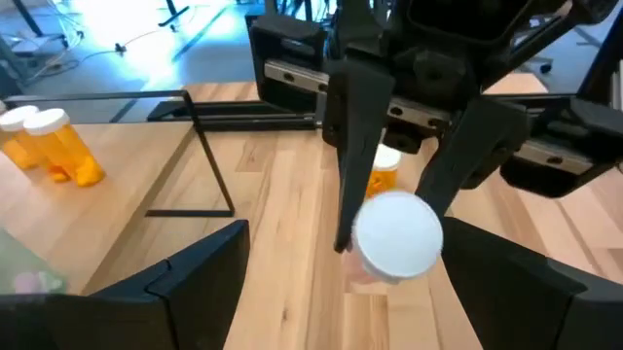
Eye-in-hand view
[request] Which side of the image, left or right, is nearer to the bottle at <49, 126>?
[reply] left
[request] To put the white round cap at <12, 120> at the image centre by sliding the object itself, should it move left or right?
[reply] right
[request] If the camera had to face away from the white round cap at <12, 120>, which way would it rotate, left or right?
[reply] right
